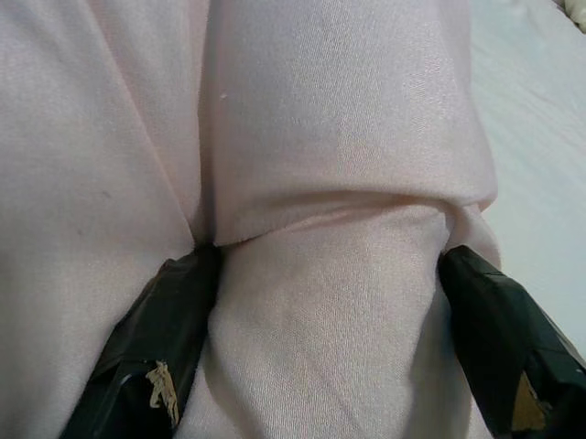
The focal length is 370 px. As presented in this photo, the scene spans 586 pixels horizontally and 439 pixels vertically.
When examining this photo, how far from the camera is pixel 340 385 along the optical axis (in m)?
0.073

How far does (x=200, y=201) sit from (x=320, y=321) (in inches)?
1.78

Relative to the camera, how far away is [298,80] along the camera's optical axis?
0.078 metres

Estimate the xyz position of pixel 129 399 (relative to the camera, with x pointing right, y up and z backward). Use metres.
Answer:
(-0.027, -0.030, -0.061)

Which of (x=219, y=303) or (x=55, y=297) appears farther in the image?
(x=219, y=303)

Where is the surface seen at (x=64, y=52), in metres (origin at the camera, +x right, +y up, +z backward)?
(-0.040, 0.028, -0.064)

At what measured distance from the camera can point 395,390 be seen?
7.7 centimetres

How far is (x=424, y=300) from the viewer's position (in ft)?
0.282

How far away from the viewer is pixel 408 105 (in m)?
0.082

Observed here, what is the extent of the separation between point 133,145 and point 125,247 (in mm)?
22

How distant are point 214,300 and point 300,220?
0.030 meters

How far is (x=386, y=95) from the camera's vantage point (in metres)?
0.080

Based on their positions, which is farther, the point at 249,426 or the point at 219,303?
the point at 219,303

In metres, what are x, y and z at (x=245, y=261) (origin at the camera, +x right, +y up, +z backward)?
(-0.012, -0.011, -0.094)

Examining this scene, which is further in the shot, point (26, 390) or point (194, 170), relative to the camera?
point (194, 170)

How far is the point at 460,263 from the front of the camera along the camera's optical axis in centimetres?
9.4

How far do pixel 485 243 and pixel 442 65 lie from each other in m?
0.053

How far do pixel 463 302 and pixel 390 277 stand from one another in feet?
0.076

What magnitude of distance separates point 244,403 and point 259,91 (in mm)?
65

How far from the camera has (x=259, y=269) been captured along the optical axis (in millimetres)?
89

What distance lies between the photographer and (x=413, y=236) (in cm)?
8.5
